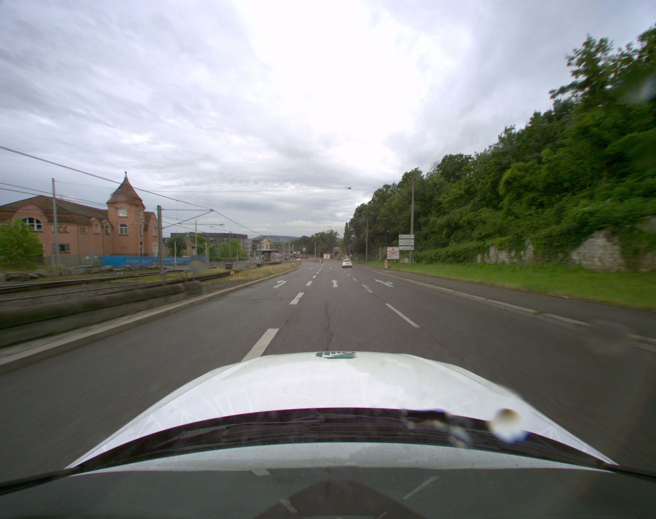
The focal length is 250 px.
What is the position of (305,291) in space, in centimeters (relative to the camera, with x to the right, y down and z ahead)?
(-127, 158, 1166)

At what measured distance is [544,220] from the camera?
16041 mm

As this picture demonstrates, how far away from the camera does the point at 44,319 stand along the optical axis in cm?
453

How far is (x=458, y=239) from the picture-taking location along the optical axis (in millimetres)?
26274

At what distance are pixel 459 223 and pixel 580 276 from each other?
677 inches

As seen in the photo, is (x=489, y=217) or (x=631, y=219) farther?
(x=489, y=217)

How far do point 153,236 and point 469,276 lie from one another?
72.2 metres

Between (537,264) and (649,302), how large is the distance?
9.28 metres

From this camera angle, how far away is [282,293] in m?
11.4

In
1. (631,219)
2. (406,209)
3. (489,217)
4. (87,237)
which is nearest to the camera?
(631,219)

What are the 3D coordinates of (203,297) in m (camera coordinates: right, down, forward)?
(-4.83, 1.46, 9.17)

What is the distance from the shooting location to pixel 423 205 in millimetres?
38903

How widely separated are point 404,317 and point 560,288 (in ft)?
21.8

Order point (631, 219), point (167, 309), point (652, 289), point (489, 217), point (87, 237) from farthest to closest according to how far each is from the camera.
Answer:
point (87, 237)
point (489, 217)
point (631, 219)
point (652, 289)
point (167, 309)

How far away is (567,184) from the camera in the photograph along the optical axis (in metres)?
16.2

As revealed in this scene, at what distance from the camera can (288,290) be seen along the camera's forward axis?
12234 mm

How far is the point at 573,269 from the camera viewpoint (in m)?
11.6

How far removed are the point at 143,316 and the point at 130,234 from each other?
61250mm

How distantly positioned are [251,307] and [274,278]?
12641 mm

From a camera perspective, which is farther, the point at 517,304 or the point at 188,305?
the point at 188,305

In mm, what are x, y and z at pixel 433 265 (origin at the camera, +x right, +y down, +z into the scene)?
(10602, 766, 25897)

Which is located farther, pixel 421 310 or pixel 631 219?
pixel 631 219

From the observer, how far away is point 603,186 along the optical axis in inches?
483
